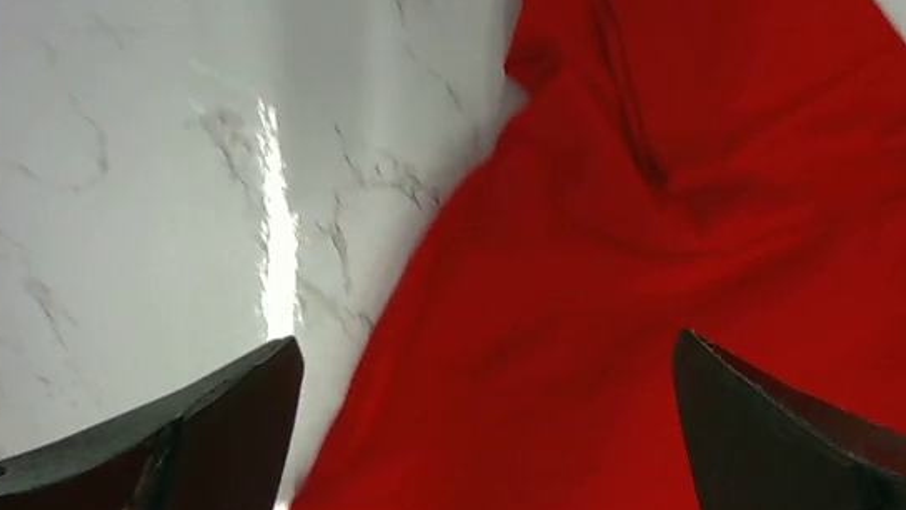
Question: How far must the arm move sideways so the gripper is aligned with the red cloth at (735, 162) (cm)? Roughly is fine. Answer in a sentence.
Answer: To be in line with the red cloth, the fingertips should slide 9 centimeters right.

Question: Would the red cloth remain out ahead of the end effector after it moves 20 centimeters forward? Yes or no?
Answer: No.

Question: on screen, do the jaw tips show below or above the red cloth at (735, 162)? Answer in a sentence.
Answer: In the photo, the jaw tips are below the red cloth at (735, 162).

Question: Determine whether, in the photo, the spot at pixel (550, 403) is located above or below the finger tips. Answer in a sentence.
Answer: The spot at pixel (550, 403) appears below the finger tips in the photo.

